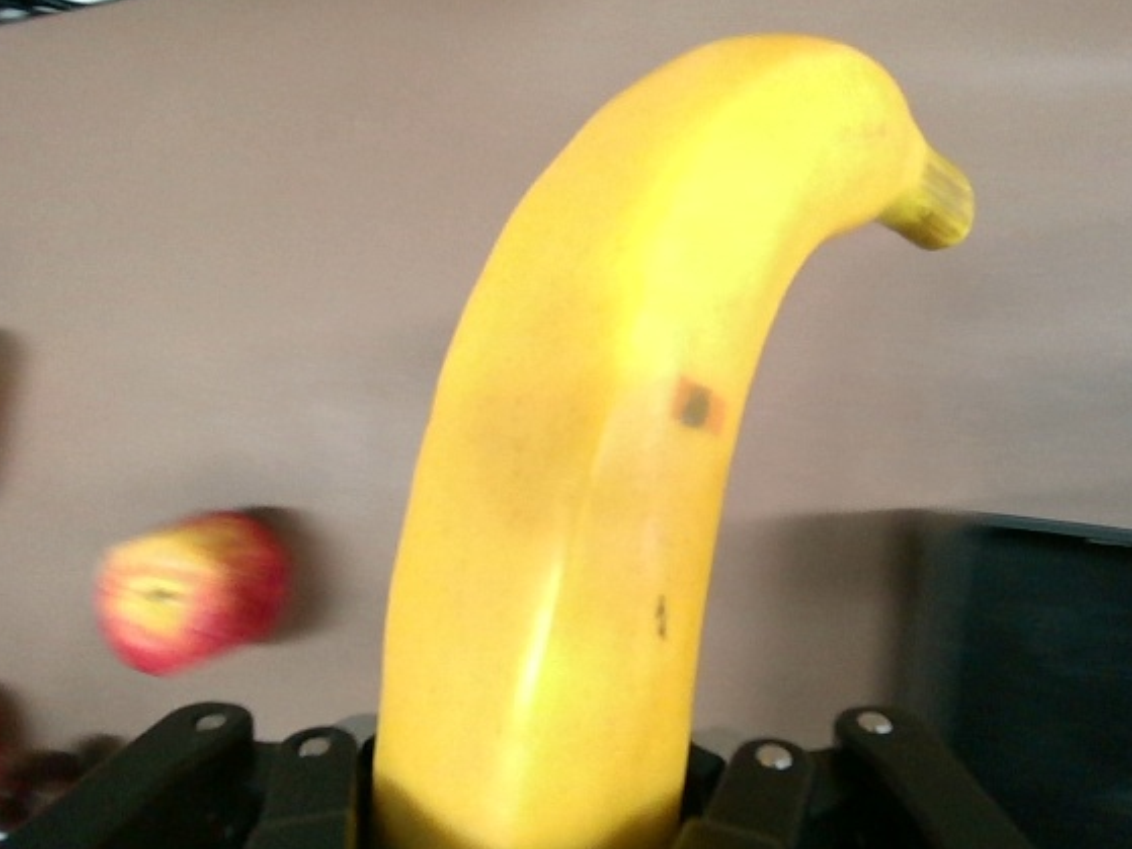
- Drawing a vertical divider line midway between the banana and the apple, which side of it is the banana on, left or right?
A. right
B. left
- A.
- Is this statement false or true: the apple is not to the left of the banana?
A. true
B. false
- B.
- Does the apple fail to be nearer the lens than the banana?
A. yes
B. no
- A.
